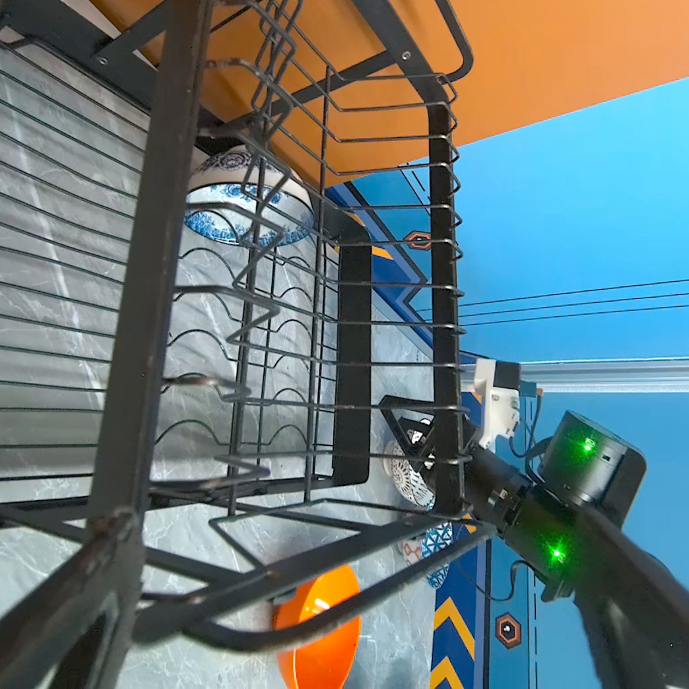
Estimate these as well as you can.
In this picture, the rack at 91,344 is left of the gripper or right?
Answer:
Left.
What's the depth of the rack at 91,344 in this frame?
Answer:
333 mm.
